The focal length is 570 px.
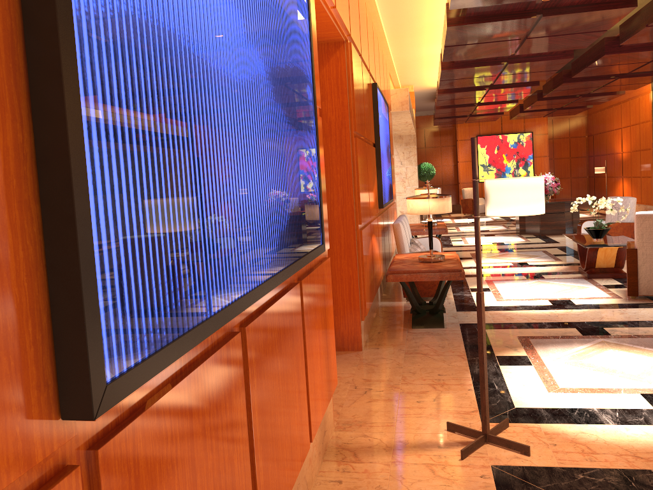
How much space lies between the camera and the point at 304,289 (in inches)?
101

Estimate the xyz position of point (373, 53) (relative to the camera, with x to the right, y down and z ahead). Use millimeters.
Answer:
(575, -2073, 6932)

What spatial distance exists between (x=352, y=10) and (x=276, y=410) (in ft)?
12.7

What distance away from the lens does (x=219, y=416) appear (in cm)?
150

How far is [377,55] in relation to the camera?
296 inches

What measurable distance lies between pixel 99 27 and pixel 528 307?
19.2ft

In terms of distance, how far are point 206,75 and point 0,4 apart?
0.62 meters

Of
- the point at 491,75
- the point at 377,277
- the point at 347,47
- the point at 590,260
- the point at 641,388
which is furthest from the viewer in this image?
the point at 491,75

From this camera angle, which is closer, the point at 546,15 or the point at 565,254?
the point at 546,15

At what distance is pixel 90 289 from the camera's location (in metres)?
0.86

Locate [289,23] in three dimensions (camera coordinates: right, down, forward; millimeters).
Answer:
(-149, -811, 2302)

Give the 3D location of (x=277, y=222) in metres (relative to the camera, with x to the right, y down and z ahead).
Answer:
(-0.17, 0.00, 1.96)

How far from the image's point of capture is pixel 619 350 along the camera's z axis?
4491 mm

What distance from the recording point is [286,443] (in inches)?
84.5

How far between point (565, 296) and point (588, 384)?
282 centimetres

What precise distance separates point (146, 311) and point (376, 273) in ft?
16.5

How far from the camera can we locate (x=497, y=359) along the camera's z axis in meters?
4.46

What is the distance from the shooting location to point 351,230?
482cm

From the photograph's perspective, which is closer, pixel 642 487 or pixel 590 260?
pixel 642 487

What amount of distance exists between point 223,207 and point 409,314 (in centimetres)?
488

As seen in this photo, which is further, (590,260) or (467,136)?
(467,136)

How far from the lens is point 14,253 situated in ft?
2.59

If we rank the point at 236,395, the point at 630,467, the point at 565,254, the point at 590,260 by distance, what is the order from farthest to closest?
the point at 565,254 → the point at 590,260 → the point at 630,467 → the point at 236,395
